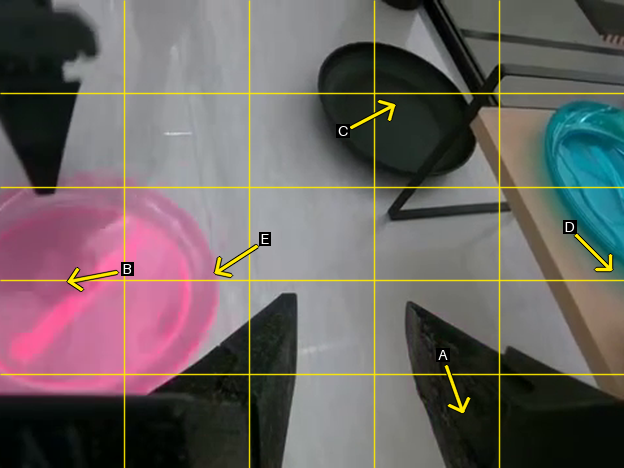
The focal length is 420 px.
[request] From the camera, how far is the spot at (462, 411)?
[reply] That's 7.4 cm.
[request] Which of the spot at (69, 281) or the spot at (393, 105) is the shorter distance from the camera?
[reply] I'd say the spot at (69, 281).
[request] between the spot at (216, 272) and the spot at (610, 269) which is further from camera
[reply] The spot at (216, 272), I'd say.
